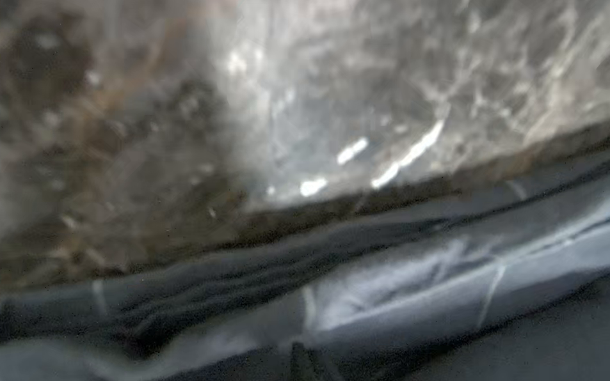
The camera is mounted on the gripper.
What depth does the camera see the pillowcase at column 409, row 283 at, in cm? It's 10.5 cm away.
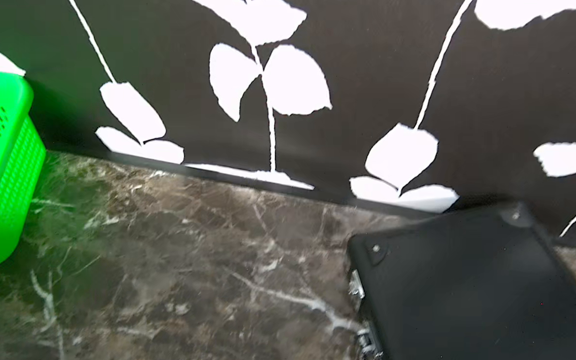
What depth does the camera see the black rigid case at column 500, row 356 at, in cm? It's 25.9 cm away.
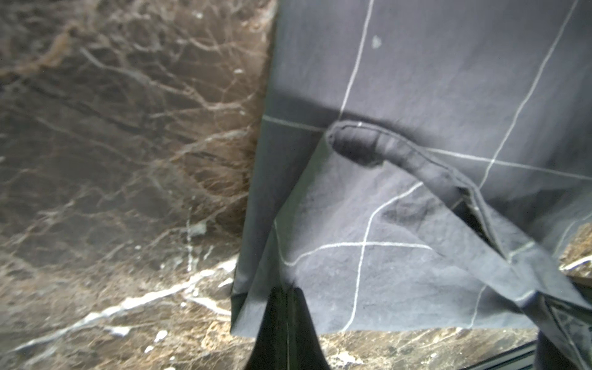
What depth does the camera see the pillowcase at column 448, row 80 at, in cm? It's 8.1 cm away.
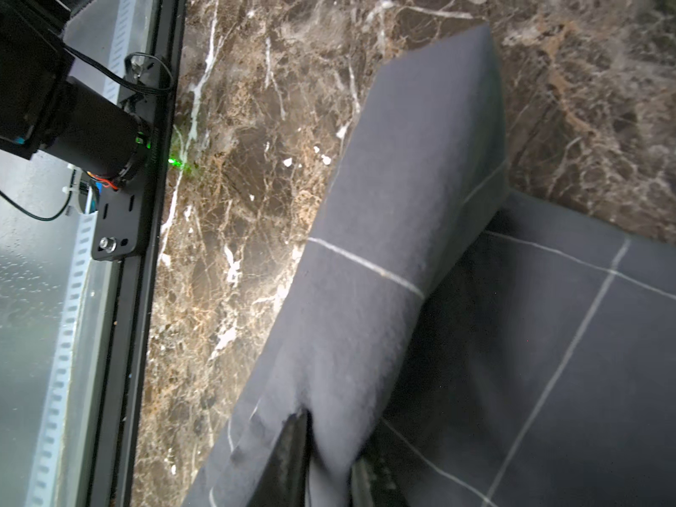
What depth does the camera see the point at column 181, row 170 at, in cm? It's 26.4 cm away.
